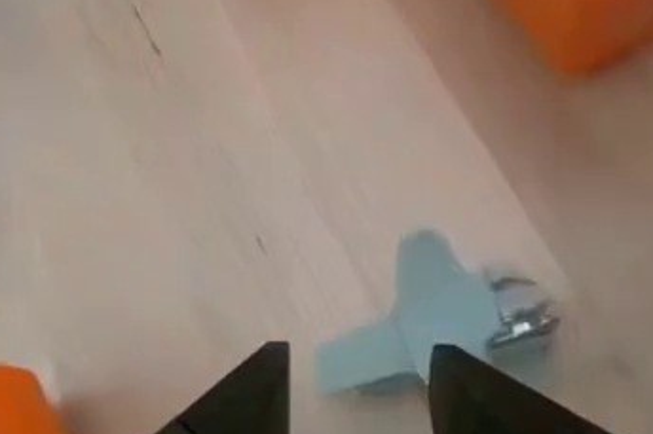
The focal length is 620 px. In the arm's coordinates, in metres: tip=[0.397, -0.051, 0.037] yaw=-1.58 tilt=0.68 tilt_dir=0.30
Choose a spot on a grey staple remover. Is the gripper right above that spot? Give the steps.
Grey staple remover: pixel (435, 315)
Spot straight below the gripper: (398, 396)
Gap right in the image ≈ 0.011 m
Gap up in the image ≈ 0.018 m
Image right, in the arm's axes = (cos(yaw), sin(yaw)) = (cos(-1.58), sin(-1.58)) = (-0.009, -1.000)
Image up, in the arm's axes = (-sin(yaw), cos(yaw)) = (1.000, -0.009)
Move = gap right × image right + gap up × image up = 0.011 × (-0.009, -1.000) + 0.018 × (1.000, -0.009) = (0.018, -0.011) m
New position = tip + move = (0.397, -0.051) + (0.018, -0.011) = (0.415, -0.062) m
Distance to move = √(0.018² + (-0.011)²) = 0.021 m
Lined up (within 0.02 m)? 0.021 ≥ 0.02, so no
